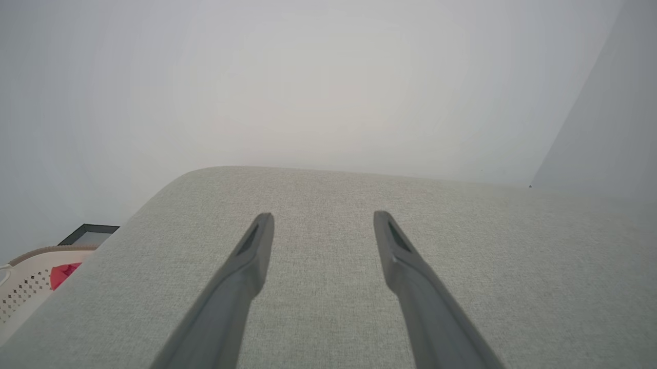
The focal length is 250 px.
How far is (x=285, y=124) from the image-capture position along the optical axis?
632 millimetres

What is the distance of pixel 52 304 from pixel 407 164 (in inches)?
27.34

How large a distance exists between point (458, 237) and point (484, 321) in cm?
11.5

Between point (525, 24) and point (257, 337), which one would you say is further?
point (525, 24)

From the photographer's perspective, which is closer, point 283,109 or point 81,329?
point 81,329

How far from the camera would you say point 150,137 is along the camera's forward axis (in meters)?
0.646

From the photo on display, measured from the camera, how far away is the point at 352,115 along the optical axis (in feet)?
2.041

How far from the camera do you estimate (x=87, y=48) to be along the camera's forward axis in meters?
0.542

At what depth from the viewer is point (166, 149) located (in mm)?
662

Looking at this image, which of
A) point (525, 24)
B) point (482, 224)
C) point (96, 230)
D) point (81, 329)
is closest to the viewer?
point (81, 329)

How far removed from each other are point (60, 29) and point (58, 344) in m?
0.710

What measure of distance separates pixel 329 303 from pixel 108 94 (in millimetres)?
740

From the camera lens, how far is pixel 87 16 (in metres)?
0.509

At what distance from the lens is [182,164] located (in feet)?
2.238

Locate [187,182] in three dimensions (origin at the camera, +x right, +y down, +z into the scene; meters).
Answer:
(-0.248, -0.025, 0.438)

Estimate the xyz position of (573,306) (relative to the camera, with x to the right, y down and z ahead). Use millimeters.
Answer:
(250, 112, 245)

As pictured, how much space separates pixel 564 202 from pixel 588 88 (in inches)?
15.57

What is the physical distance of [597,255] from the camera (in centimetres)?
30.8

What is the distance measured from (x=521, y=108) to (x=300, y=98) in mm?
552

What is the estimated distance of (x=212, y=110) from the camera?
0.614m

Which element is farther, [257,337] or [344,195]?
[344,195]

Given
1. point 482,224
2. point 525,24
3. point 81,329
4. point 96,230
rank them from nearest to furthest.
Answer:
point 81,329 < point 482,224 < point 525,24 < point 96,230

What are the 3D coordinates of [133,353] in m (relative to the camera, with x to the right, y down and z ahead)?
(-0.155, 0.125, 0.191)
